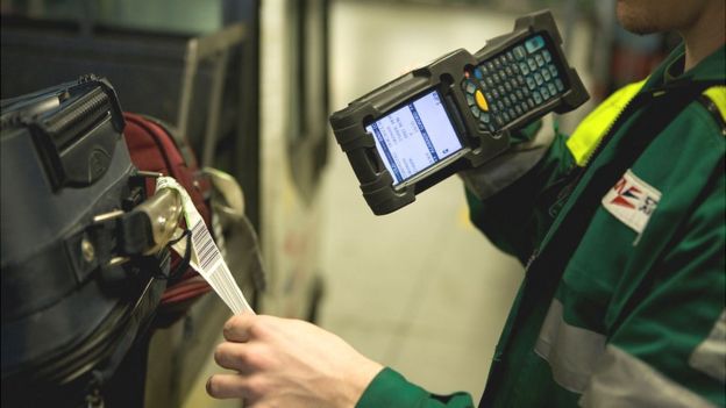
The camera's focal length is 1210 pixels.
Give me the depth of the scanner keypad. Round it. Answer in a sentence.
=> The scanner keypad sits about 109cm away.
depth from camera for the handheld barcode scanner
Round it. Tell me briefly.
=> Estimated at 105cm.
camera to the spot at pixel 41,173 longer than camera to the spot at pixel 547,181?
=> No
